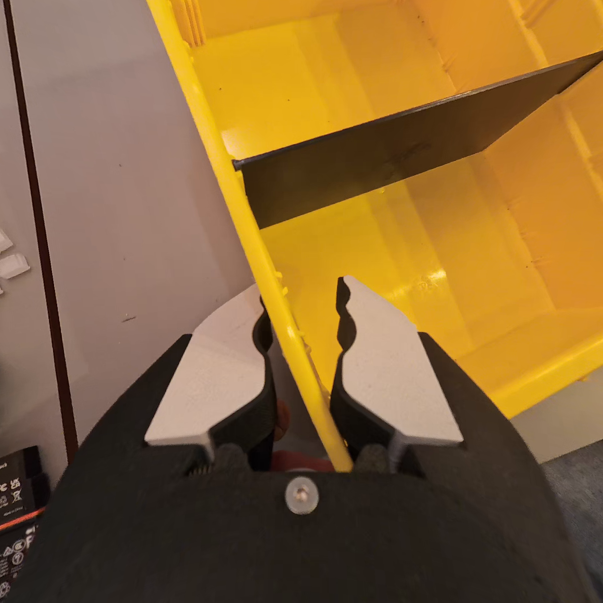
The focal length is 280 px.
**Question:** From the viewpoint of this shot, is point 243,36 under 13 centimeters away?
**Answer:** no

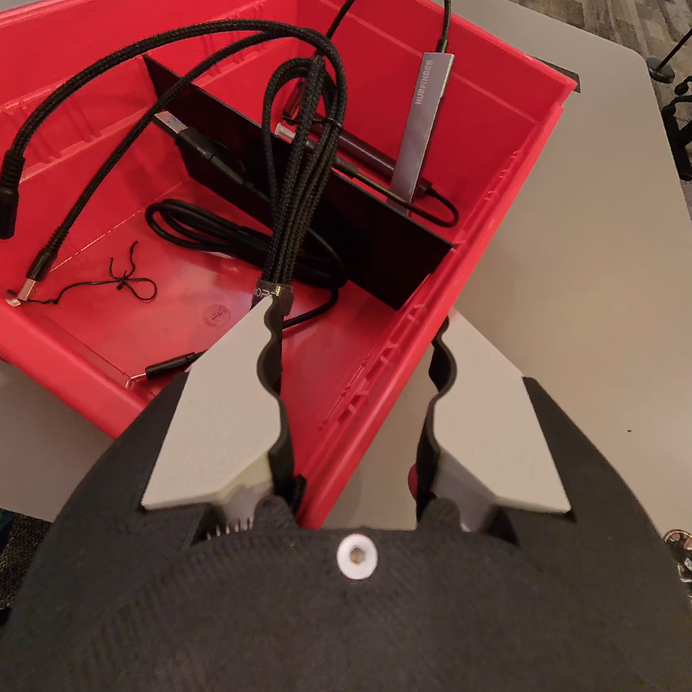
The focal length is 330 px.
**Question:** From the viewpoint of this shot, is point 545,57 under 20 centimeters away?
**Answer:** no

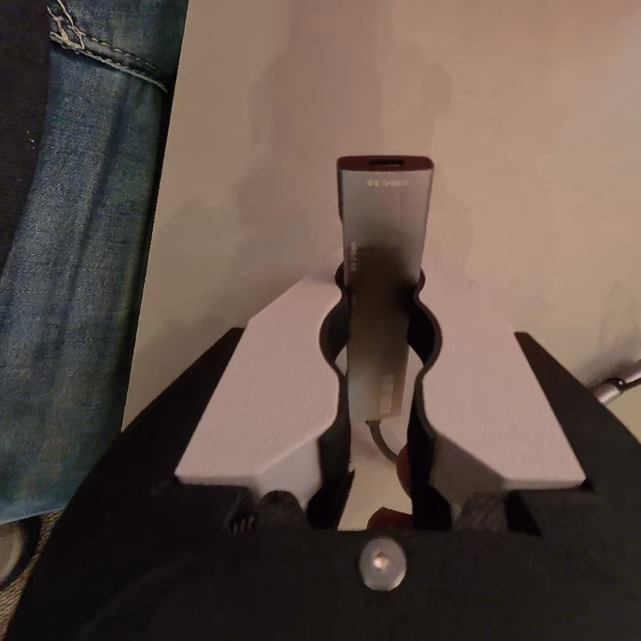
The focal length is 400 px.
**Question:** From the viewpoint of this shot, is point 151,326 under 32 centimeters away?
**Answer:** yes

